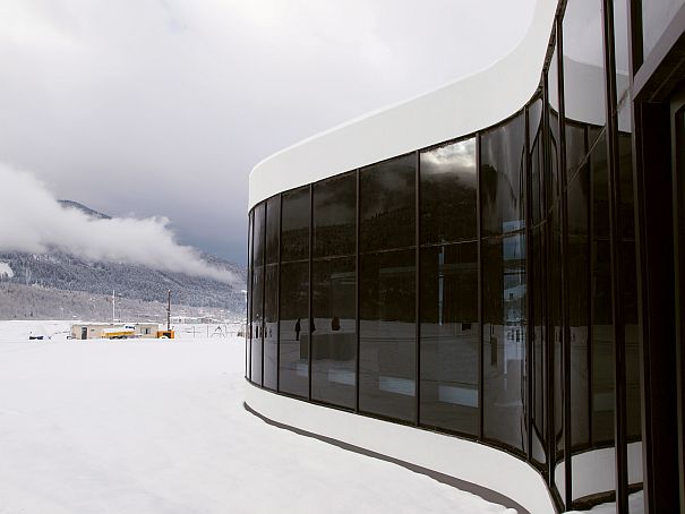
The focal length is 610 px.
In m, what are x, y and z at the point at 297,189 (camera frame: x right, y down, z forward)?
(-1.03, -1.53, 13.95)

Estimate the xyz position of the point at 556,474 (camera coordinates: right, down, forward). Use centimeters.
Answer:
(226, 230, 646)

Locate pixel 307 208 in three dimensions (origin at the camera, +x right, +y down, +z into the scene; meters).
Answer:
(-0.78, -1.07, 13.56)

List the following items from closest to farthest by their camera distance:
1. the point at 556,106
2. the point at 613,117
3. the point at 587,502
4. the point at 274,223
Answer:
the point at 613,117 < the point at 587,502 < the point at 556,106 < the point at 274,223

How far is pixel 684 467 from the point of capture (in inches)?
123

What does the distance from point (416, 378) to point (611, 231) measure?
21.4 feet

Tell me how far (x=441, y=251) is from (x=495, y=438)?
3019 mm

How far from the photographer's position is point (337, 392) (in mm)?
12195

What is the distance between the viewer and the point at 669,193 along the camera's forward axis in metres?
3.32

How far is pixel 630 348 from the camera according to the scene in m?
3.82

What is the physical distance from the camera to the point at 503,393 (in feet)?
28.6

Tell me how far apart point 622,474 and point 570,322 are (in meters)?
2.01

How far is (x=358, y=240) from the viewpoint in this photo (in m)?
11.9

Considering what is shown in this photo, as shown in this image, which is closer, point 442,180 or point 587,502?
point 587,502

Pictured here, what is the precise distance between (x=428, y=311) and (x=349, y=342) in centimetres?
231

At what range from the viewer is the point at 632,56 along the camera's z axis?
3523 millimetres

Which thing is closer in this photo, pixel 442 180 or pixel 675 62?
pixel 675 62

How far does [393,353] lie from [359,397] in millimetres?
1218

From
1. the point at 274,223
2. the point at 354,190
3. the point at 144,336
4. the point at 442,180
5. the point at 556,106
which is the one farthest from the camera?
the point at 144,336

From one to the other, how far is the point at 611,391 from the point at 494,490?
479 centimetres

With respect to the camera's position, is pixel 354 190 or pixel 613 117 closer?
pixel 613 117

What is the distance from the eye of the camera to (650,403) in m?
3.34

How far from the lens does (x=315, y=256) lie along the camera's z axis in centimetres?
1320
